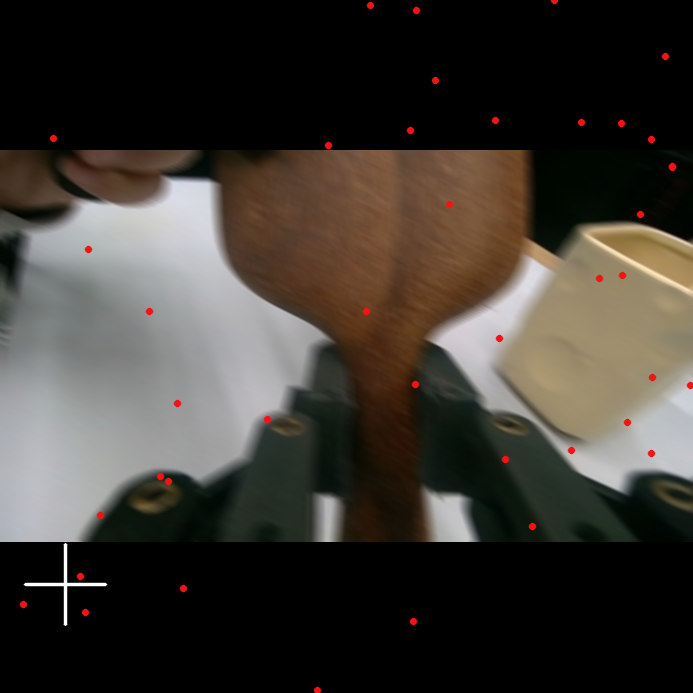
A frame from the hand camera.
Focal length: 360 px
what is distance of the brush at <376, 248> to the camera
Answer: 0.070 meters.
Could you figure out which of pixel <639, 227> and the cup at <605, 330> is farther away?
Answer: Pixel <639, 227>.
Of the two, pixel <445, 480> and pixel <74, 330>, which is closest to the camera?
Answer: Pixel <445, 480>.
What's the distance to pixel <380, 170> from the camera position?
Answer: 0.069 meters.
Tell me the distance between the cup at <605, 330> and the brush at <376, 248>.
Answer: 0.176 meters.
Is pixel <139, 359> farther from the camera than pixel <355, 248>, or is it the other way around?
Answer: Pixel <139, 359>.
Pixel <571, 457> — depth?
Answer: 0.216 meters.
